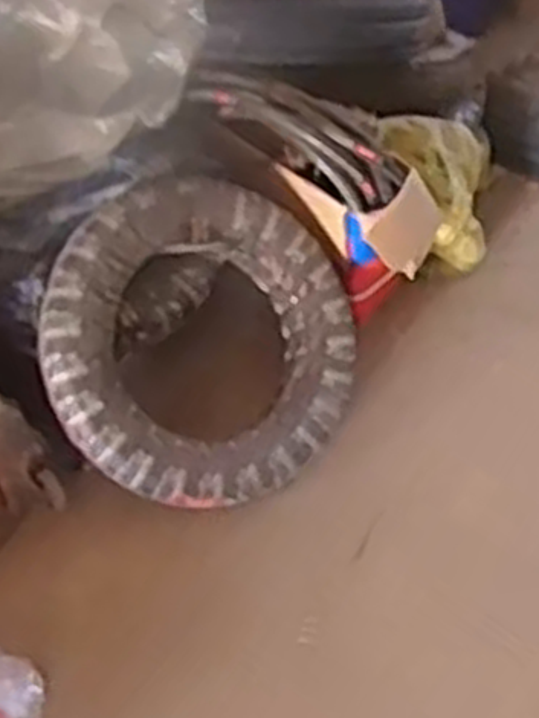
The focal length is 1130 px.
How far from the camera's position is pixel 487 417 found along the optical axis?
1830 millimetres

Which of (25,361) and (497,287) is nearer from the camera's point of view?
(25,361)

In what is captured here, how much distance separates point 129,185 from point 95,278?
19.3 centimetres

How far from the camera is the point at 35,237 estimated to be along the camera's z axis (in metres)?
1.69

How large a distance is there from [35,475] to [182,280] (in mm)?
374

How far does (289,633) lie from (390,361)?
20.68 inches

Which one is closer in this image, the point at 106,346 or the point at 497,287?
the point at 106,346

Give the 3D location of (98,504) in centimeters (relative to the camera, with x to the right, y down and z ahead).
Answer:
(-26.5, 22.6, 174.8)

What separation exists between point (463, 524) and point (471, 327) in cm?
39.5

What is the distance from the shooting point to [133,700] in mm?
1577

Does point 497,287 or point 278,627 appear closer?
point 278,627

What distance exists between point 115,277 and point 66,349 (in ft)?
0.42

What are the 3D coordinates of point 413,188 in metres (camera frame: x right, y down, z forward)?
(0.221, -0.261, 1.760)

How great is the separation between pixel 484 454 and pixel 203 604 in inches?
19.91

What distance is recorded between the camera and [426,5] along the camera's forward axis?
190.6 centimetres

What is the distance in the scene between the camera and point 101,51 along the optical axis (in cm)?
168.5

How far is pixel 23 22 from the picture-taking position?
5.414 feet

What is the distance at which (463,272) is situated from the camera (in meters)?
2.04

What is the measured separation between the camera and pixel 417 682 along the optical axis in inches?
61.23

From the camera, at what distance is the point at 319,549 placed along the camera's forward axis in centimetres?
169.4

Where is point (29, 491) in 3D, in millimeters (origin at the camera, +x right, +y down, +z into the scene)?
(-368, 204, 1738)
